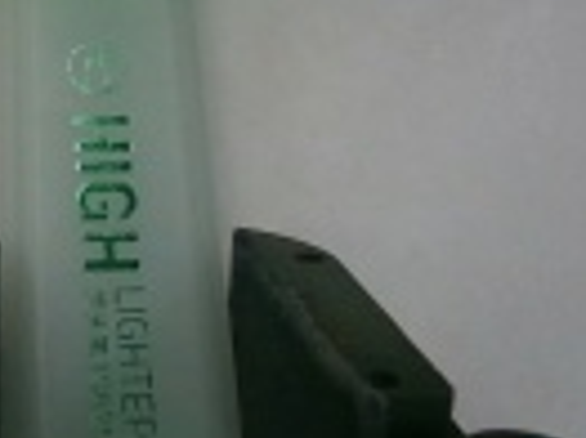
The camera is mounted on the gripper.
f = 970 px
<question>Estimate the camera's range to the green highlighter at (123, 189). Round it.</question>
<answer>From where the picture was taken, the green highlighter at (123, 189) is about 9 cm away.</answer>
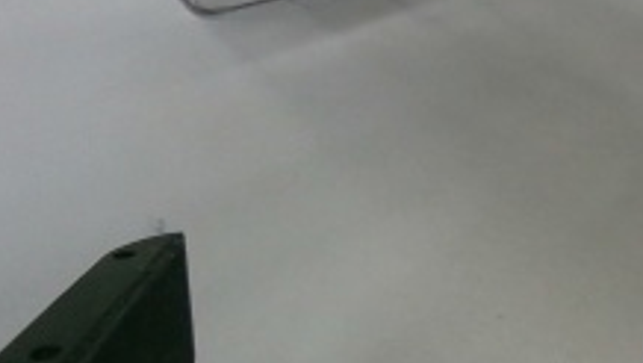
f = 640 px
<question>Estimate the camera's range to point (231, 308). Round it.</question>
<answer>From where the picture was taken, point (231, 308) is about 17 cm away.</answer>
